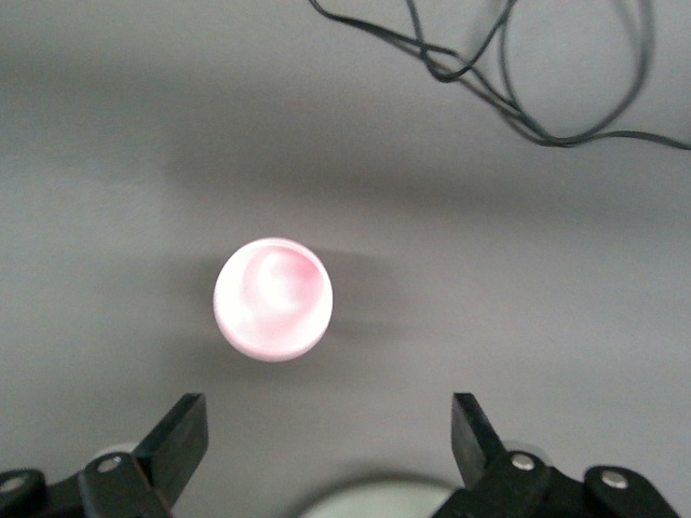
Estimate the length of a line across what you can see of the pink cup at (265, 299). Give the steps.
Actual span: about 8.1 cm
Edges: (214, 299), (332, 299)
Apparent span = 332 - 214 = 118 px
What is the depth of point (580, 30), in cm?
33.6
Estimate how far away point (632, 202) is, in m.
0.350
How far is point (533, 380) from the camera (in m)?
0.365
